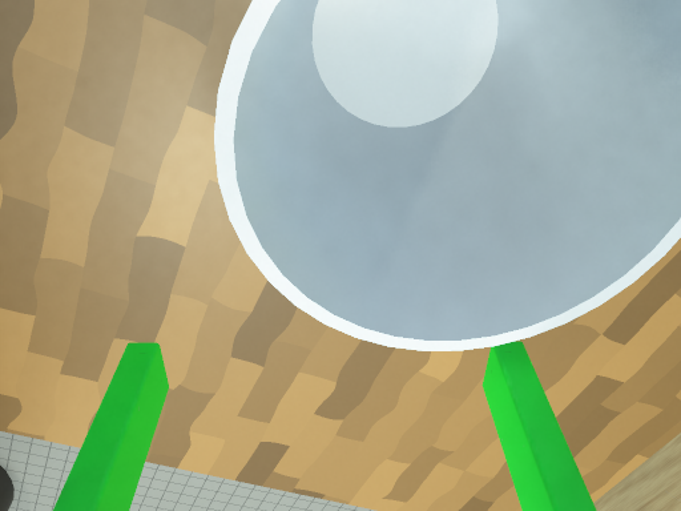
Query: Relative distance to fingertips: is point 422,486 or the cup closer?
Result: cup
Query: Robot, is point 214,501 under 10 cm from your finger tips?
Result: no
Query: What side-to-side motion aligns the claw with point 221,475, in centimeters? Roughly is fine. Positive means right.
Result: -6
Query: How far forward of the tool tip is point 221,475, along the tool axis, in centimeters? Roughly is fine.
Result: 8
